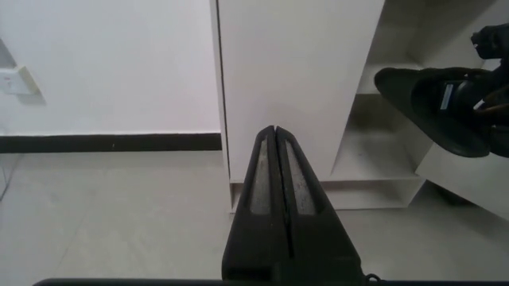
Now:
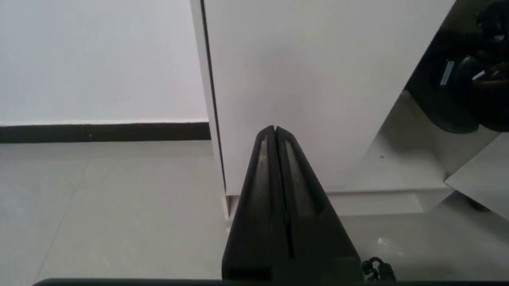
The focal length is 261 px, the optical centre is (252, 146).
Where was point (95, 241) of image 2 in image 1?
[115, 231]
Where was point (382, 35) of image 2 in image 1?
[336, 42]
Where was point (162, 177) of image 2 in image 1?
[174, 179]
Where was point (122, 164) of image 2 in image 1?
[139, 169]
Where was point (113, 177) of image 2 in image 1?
[132, 179]
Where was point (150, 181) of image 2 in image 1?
[164, 182]
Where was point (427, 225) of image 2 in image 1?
[407, 215]
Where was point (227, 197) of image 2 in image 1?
[232, 186]
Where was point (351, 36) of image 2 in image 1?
[315, 43]
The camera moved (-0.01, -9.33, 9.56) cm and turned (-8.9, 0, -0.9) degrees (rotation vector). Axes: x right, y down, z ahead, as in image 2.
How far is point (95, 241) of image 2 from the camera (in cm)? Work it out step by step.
Match in image 1: (115, 231)
Lens distortion: small
Corrected for the turn = (115, 231) rotated by (8.9, 0, 0.9) degrees = (119, 186)
Shift in y = 186 - 241 = -55 px
Pixels from centre = 186 - 146 = 40 px
Depth = (focal length × move down - pixels from centre × move ahead) / shift = (261 × (-9.33) - 40 × 9.56) / (-55) = (-2435.13 - 382.4) / (-55) = -2817.53 / (-55) = 51.2 cm
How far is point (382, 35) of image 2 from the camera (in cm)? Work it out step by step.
Match in image 1: (336, 42)
Lens distortion: small
Corrected for the turn = (336, 42) rotated by (8.9, 0, 0.9) degrees = (345, -7)
Shift in y = -7 - 35 = -42 px
Pixels from centre = -7 - 146 = -153 px
Depth = (focal length × move down - pixels from centre × move ahead) / shift = (261 × (-9.33) - (-153) × 9.56) / (-42) = (-2435.13 - (-1462.68)) / (-42) = -972.45 / (-42) = 23.2 cm
